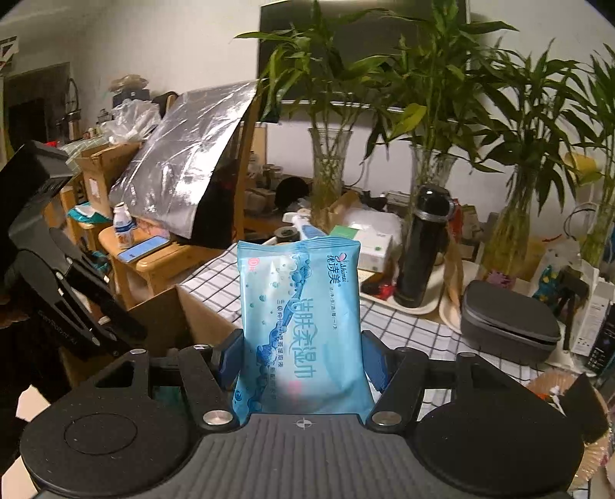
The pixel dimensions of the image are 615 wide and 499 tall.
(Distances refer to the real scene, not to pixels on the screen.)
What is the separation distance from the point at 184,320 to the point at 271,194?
0.92m

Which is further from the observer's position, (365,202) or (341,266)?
(365,202)

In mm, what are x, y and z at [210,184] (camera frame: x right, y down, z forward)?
(-258, -231, 748)

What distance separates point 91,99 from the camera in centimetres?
201.0

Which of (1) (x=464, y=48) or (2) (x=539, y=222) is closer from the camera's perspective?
(1) (x=464, y=48)

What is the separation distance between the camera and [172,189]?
768 millimetres

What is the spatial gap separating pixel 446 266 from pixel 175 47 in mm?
1924

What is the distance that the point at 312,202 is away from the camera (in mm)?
754

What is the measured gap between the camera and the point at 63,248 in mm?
198

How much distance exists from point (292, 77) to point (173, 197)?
18.61 inches

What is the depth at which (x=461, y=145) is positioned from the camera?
45.9cm

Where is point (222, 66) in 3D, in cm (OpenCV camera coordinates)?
(-43.3, -106.5, 121.0)

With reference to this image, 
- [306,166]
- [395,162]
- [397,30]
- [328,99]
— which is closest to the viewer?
[328,99]

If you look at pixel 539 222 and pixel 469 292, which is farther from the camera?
pixel 539 222

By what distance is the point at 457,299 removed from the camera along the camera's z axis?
0.49 m

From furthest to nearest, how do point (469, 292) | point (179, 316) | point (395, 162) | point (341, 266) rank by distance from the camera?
point (395, 162) → point (469, 292) → point (179, 316) → point (341, 266)

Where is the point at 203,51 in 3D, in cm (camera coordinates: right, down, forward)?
(-57.1, -122.4, 121.8)

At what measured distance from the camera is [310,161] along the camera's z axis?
4.224 feet

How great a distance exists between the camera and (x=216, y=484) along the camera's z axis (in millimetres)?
37

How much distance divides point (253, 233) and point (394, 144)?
2.255ft

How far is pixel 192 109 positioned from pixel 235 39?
2.113 feet

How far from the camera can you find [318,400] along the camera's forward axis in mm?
115

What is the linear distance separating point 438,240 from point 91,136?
86.23 inches
